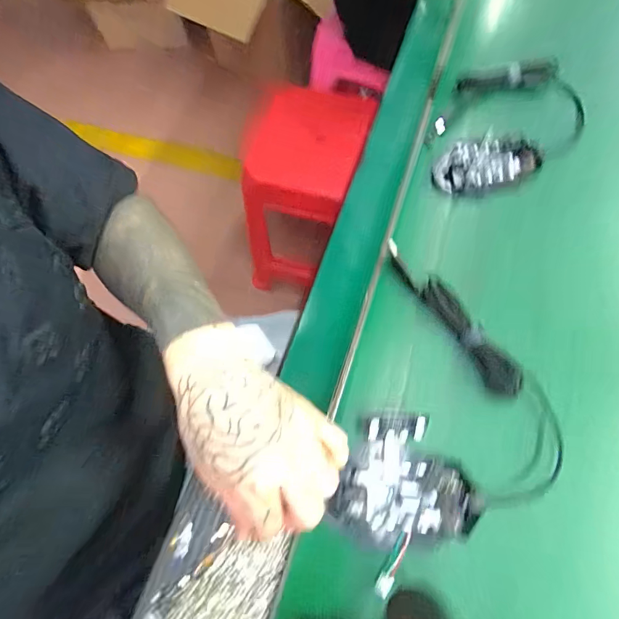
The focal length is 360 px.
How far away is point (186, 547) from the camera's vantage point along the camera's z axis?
0.264 metres

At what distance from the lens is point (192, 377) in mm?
226

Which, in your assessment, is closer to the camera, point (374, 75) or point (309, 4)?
point (374, 75)

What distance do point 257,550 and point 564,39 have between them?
171.2 cm

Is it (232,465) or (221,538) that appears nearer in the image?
(232,465)

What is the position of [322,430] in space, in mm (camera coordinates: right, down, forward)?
(9, 82, 243)

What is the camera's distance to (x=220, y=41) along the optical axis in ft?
4.735

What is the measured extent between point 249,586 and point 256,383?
150 millimetres

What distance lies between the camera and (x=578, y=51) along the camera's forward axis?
1.222 m

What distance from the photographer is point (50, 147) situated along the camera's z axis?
250 mm

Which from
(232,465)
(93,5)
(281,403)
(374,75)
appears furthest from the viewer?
(93,5)

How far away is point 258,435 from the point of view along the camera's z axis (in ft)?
0.691

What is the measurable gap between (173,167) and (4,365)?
1328 mm

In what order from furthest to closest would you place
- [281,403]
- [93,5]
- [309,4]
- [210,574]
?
[93,5] → [309,4] → [210,574] → [281,403]

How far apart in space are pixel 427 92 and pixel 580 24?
1.239m

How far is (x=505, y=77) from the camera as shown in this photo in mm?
441

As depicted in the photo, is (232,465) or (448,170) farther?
(448,170)

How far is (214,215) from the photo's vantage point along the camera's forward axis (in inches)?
56.20

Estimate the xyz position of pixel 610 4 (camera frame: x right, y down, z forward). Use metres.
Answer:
(0.942, -0.957, 1.124)

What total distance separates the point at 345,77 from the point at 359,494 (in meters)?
1.124

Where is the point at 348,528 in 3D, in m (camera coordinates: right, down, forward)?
(0.030, 0.169, 0.276)

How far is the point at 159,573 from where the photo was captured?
25.6 cm

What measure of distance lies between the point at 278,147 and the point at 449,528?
192.6cm
